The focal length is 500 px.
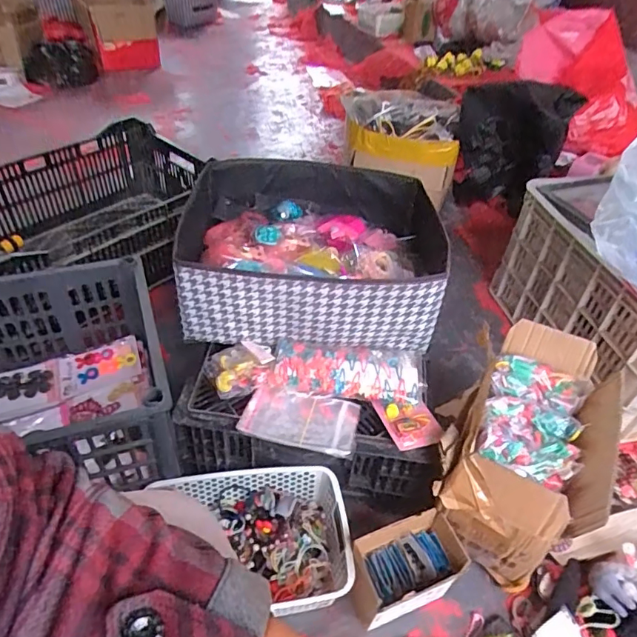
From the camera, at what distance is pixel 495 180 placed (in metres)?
1.455

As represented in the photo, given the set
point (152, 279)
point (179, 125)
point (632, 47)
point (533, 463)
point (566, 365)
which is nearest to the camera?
point (533, 463)

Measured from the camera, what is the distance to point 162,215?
3.664 ft

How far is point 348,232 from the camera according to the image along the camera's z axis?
0.911 metres

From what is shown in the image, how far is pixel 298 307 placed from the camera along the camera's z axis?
74.2cm

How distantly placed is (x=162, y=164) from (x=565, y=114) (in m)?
1.112

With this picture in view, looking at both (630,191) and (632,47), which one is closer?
(630,191)

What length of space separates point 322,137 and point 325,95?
0.338m

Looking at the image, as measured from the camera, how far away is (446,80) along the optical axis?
1914 mm

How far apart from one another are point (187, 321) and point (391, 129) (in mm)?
846

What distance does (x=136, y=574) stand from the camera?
24.4 centimetres

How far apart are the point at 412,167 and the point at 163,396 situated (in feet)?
3.198

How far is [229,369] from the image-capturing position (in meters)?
0.752

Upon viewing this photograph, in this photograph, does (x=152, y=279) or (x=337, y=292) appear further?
(x=152, y=279)

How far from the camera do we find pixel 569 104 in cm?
126.9

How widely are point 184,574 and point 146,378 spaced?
26.60 inches

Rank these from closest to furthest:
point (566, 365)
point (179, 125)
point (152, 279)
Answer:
point (566, 365)
point (152, 279)
point (179, 125)

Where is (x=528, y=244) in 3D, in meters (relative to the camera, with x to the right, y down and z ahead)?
(0.472, -0.167, 1.118)

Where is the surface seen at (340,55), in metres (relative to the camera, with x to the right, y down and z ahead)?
(0.108, -1.300, 2.456)

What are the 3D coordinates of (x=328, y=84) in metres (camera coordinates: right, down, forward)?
(0.045, -1.058, 2.251)

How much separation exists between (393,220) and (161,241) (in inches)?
21.23

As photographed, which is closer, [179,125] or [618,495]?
[618,495]

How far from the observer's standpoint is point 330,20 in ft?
8.154
